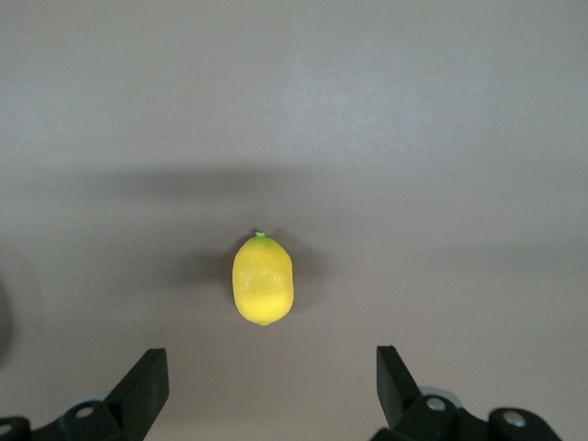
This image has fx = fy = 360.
Is the lemon further left than the gripper is?
Answer:
Yes
